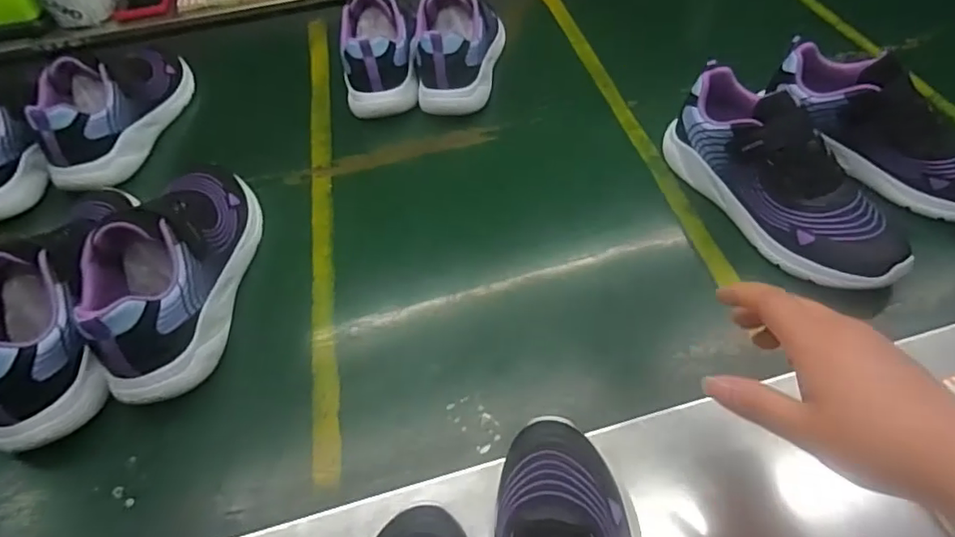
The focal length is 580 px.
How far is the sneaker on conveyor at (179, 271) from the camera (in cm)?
51.5
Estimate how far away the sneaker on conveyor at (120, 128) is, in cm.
68.1
